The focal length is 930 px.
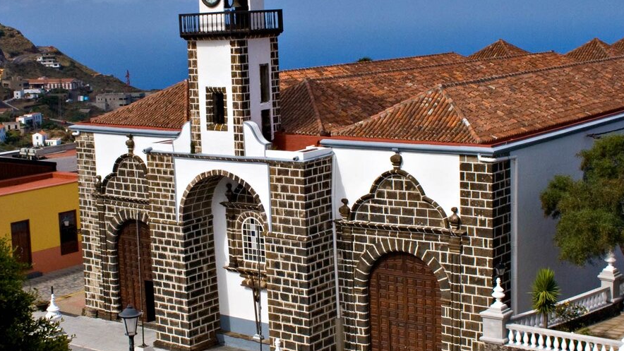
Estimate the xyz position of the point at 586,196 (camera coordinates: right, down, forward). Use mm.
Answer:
(5354, 405, 18609)

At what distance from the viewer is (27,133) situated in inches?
2805

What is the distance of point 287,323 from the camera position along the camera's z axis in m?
20.4

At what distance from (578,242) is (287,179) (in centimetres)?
591

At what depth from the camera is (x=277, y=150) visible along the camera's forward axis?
66.2 ft

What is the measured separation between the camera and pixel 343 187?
20.0 meters

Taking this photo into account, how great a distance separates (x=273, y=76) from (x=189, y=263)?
4.83m

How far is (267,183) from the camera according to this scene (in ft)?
65.9

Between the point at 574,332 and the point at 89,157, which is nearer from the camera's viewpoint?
the point at 574,332

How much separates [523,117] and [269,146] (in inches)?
215

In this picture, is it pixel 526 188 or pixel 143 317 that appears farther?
pixel 143 317

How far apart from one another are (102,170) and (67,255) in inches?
261

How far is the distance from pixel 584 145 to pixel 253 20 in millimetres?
7793

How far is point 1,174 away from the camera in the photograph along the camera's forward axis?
30176mm

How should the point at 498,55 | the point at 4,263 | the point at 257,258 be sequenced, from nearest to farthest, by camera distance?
the point at 4,263 → the point at 257,258 → the point at 498,55

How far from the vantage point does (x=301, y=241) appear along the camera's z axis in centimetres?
1980

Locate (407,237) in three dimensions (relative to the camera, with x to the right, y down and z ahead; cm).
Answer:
(194, 126, 1924)

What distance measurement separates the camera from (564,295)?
20.4 m

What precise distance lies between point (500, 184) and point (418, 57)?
11.7 m

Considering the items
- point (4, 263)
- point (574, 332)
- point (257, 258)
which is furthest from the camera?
point (257, 258)

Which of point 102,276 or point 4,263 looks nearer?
point 4,263

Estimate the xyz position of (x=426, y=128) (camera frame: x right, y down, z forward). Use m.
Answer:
(2.31, -0.95, 19.11)

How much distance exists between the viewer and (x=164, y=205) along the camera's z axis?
2192cm
